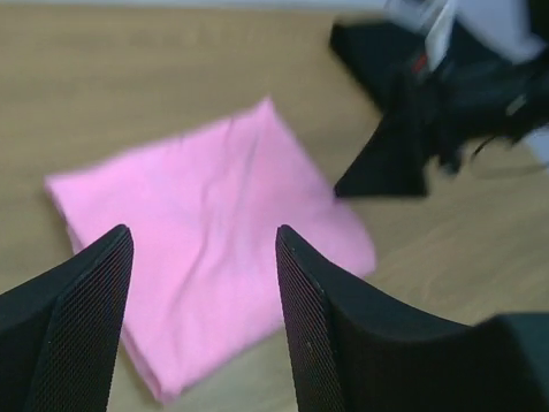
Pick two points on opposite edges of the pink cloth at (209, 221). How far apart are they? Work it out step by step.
Actual span ≈ 21.2 cm
Opposite edges: (167, 140), (268, 334)
Span in the image = √((268 − 167)² + (334 − 140)²) = 219 px
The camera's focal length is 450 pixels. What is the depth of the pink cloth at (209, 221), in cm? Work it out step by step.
Depth = focal length × actual span ÷ span in the image = 450 × 21.2 ÷ 219 = 43.6 cm
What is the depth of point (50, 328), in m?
0.079
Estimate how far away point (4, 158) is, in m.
0.391
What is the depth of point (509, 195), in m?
0.630
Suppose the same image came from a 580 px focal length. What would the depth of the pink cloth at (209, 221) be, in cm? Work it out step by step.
Depth = focal length × actual span ÷ span in the image = 580 × 21.2 ÷ 219 = 56.1 cm
